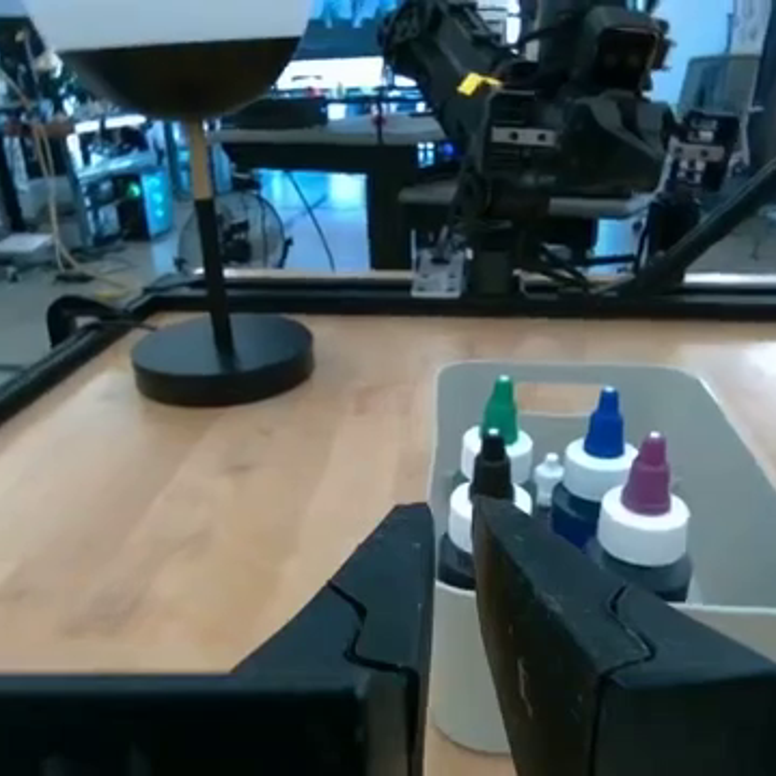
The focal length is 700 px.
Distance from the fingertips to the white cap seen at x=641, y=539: 14.0 centimeters.
